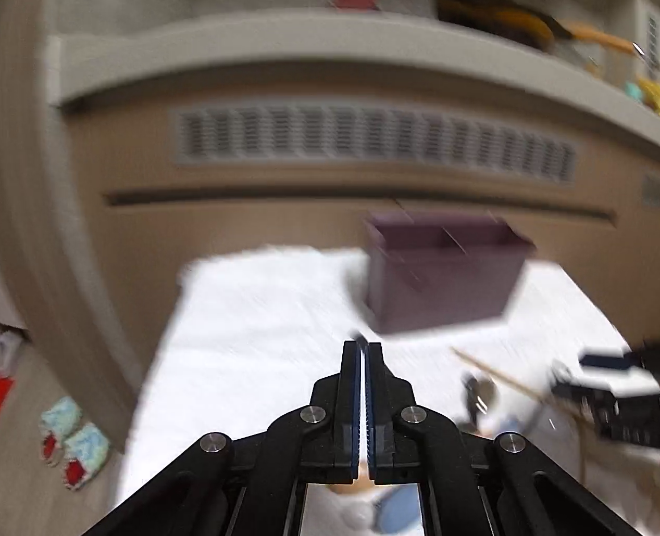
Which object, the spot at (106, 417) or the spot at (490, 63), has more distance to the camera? the spot at (106, 417)
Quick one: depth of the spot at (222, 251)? roughly 44.8 cm
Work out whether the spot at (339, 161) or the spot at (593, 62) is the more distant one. the spot at (593, 62)
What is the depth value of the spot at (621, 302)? roughly 53.6 cm
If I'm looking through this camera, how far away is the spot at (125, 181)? roughly 38.1 cm
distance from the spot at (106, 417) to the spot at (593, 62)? roughly 158.0 cm
